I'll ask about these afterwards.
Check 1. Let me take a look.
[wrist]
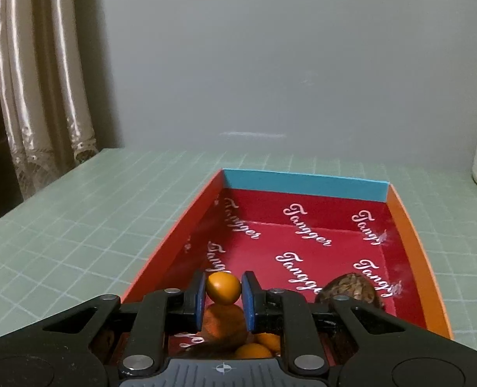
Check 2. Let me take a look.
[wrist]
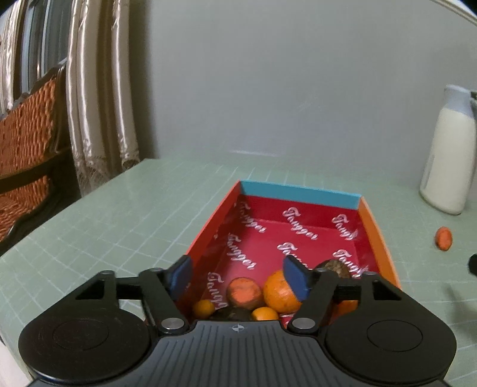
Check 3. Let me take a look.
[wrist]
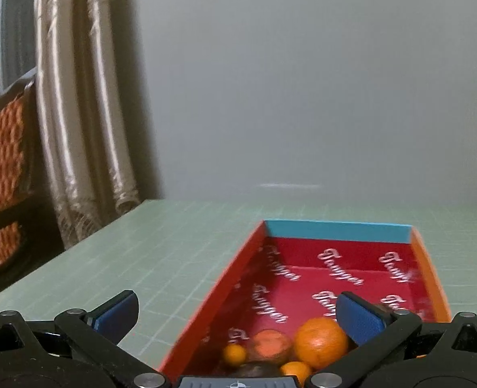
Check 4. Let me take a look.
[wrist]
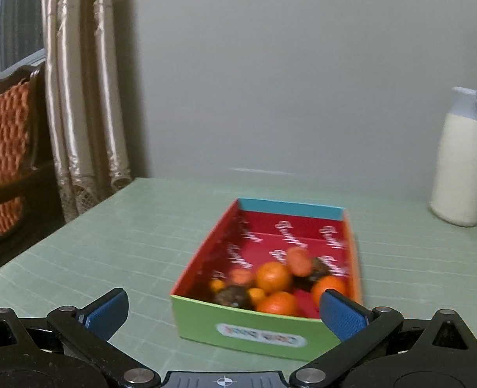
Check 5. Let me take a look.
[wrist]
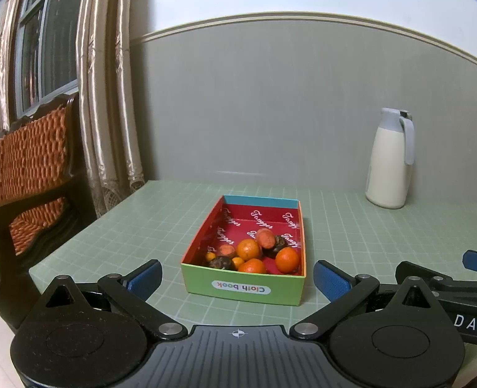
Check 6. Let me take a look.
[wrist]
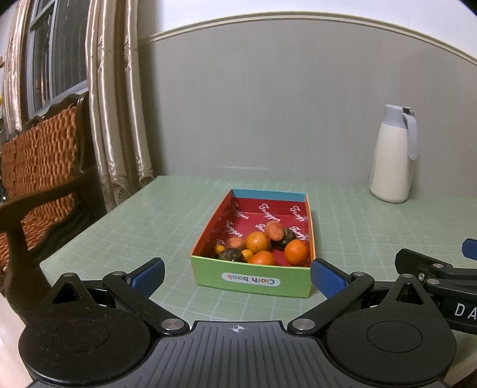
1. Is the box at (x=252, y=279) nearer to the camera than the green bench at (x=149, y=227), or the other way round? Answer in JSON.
{"answer": "box"}
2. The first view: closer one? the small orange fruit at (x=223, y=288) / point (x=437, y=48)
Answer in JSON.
{"answer": "small orange fruit at (x=223, y=288)"}
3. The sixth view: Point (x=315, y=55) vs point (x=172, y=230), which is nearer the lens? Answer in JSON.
{"answer": "point (x=172, y=230)"}
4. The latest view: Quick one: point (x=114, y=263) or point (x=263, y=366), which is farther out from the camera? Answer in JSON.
{"answer": "point (x=114, y=263)"}
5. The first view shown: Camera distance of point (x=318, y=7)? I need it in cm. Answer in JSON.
{"answer_cm": 39.9}
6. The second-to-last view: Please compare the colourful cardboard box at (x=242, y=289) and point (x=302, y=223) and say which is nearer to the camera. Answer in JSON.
{"answer": "colourful cardboard box at (x=242, y=289)"}
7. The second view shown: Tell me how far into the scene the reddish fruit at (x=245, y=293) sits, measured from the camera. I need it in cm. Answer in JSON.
{"answer_cm": 16.9}
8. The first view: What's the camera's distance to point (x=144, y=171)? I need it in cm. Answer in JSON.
{"answer_cm": 44.2}
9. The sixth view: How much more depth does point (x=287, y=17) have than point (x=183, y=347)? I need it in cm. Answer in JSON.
{"answer_cm": 43.8}
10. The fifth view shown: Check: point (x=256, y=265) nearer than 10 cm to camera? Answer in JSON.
{"answer": false}
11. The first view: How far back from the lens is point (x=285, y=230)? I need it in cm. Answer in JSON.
{"answer_cm": 28.1}
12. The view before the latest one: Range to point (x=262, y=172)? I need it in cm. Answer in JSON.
{"answer_cm": 73.2}
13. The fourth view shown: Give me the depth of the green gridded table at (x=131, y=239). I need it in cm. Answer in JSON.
{"answer_cm": 44.5}
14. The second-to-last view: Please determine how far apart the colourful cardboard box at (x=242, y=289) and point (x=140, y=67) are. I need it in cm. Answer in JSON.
{"answer_cm": 80.7}
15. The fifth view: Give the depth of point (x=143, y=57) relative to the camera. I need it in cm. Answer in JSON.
{"answer_cm": 68.6}
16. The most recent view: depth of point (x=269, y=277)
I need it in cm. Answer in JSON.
{"answer_cm": 27.4}
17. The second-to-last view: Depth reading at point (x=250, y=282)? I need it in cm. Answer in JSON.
{"answer_cm": 27.9}
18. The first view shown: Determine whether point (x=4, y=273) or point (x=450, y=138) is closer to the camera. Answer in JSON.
{"answer": "point (x=4, y=273)"}
